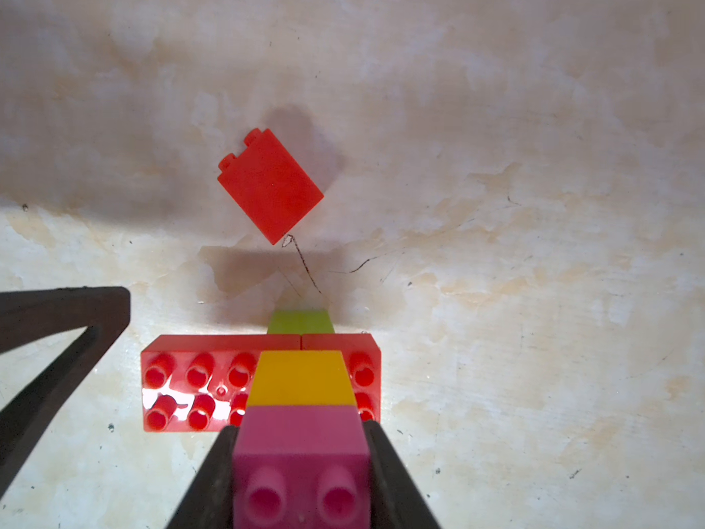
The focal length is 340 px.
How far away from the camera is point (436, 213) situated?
0.196 metres

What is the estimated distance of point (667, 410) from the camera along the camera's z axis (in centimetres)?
23.4

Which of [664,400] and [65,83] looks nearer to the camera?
[65,83]

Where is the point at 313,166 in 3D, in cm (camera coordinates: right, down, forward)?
(-2.3, -5.0, 18.2)

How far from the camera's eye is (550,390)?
221mm

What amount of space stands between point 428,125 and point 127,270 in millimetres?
181

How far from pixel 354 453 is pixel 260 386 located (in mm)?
37

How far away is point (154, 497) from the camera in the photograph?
0.194 metres

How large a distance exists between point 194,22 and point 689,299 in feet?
1.009

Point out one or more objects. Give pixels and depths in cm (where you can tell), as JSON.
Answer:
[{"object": "pink lego brick", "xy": [302, 478], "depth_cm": 7.9}, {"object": "green brick", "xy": [299, 321]}, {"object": "long red brick", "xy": [195, 385], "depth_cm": 12.8}, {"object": "yellow brick", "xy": [302, 378], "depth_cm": 11.0}, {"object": "loose red brick", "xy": [270, 193], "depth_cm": 15.1}]

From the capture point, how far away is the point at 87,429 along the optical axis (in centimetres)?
18.3

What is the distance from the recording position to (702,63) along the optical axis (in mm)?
207

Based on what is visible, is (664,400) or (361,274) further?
(664,400)

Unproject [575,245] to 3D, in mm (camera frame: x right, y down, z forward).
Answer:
(121, -11, 211)

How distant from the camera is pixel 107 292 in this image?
106 millimetres

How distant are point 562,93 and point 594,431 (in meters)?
0.181

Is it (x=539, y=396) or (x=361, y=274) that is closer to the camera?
(x=361, y=274)

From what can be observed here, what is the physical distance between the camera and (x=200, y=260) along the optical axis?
0.179 meters
